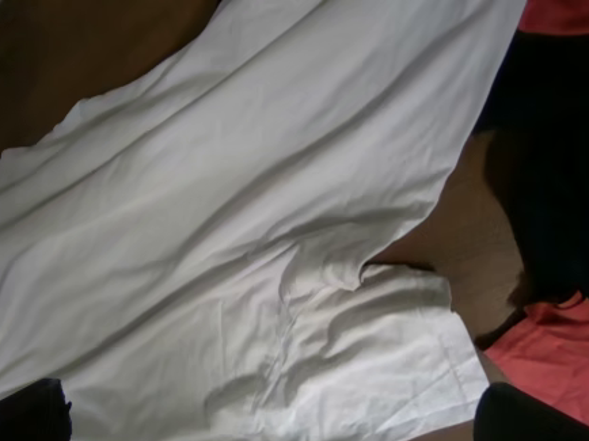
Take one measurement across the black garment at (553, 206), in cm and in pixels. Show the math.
True size ≈ 18.2 cm
Endpoints: (539, 298), (579, 37)
Size in pixels = √((579 − 539)² + (298 − 37)²) = 264 px
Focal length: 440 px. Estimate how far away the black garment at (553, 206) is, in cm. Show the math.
Depth = focal length × true size / size in pixels = 440 × 18.2 / 264 = 30.3 cm
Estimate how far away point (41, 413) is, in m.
0.084
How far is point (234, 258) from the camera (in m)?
0.392
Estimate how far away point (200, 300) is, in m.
0.405
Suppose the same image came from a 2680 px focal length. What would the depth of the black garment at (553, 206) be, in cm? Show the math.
Depth = focal length × true size / size in pixels = 2680 × 18.2 / 264 = 184.8 cm
